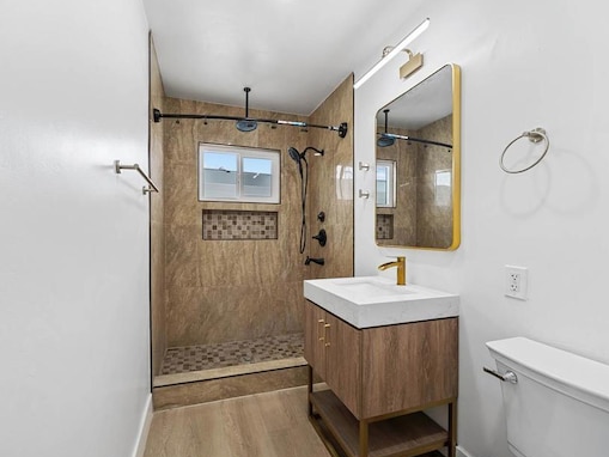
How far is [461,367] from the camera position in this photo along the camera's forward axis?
144 cm

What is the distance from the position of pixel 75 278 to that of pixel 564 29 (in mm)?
1719

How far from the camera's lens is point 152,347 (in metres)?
1.93

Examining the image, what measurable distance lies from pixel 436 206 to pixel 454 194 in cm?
13

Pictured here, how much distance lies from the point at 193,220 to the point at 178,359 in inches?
49.5

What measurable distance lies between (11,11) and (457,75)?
1603 mm

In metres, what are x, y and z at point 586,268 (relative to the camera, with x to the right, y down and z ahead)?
(0.90, 0.13, 1.01)

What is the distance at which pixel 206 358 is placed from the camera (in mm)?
2533

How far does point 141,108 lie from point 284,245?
1.90m

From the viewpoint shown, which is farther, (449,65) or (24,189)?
(449,65)

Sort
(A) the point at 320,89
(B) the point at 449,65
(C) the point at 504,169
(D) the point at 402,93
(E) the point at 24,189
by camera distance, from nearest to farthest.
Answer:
1. (E) the point at 24,189
2. (C) the point at 504,169
3. (B) the point at 449,65
4. (D) the point at 402,93
5. (A) the point at 320,89

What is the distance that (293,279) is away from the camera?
320 cm

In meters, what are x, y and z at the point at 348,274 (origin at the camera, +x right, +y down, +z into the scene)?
(0.35, 0.37, 2.40)

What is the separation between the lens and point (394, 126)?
190 centimetres

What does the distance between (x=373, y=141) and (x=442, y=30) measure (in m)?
0.71

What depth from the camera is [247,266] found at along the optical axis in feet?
9.94

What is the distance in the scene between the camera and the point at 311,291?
1.78m

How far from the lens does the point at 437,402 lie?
1410 mm

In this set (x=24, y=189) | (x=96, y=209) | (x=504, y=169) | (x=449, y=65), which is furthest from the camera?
(x=449, y=65)

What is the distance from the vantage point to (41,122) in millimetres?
574

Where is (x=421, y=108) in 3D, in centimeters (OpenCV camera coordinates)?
(64, -66, 169)

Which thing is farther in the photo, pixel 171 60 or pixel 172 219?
pixel 172 219

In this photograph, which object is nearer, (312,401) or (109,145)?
(109,145)
